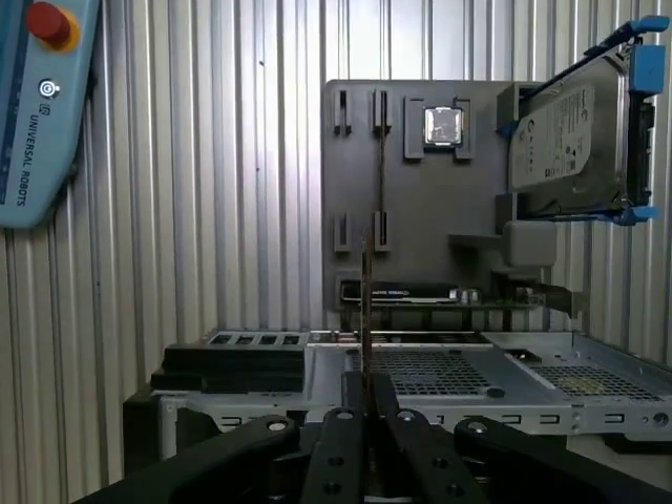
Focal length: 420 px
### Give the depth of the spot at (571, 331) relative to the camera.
around 40.3 centimeters

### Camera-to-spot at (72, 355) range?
around 39.6 centimeters

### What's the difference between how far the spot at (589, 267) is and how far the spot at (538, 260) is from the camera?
around 14.7 centimeters

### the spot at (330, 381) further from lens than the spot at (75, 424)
no

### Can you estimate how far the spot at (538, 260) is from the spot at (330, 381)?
around 15.1 centimeters

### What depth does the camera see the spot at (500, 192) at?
around 38.9 centimeters

